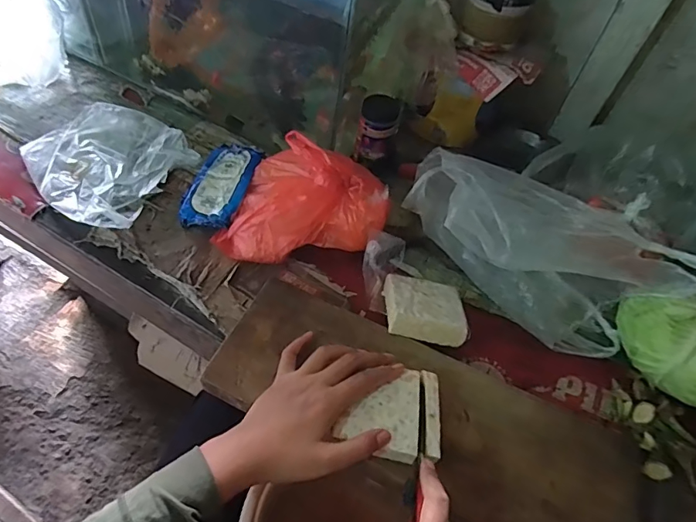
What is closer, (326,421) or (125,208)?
(326,421)

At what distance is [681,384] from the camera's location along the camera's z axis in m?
0.511

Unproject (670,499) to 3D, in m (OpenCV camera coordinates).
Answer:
(0.315, 0.235, 0.486)

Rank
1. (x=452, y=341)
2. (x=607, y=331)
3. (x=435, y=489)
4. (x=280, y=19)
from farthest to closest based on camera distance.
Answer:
1. (x=280, y=19)
2. (x=607, y=331)
3. (x=452, y=341)
4. (x=435, y=489)

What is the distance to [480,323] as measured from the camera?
0.582m

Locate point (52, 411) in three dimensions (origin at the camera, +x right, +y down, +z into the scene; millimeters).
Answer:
(-725, 368, 1073)

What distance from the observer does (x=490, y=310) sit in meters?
0.611

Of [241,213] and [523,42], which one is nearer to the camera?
[241,213]

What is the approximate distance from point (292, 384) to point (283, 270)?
0.193 m

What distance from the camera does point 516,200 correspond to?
567mm

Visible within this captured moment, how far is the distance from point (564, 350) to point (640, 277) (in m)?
0.117

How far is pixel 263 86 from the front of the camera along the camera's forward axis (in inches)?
28.05

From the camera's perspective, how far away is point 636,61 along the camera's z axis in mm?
737

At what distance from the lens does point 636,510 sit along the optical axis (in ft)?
1.485

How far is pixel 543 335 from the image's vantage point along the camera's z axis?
0.570 m

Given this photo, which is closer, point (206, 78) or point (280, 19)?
point (280, 19)

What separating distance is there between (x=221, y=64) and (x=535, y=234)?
524 mm

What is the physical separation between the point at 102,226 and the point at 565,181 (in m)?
0.664

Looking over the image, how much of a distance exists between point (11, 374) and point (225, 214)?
93.6 centimetres

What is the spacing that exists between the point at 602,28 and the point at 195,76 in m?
0.626

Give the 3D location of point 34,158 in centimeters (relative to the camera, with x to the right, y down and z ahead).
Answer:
(-45.6, -14.9, 63.4)

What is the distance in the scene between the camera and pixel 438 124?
30.95 inches

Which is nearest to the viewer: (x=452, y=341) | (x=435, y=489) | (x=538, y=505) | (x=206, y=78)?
(x=435, y=489)
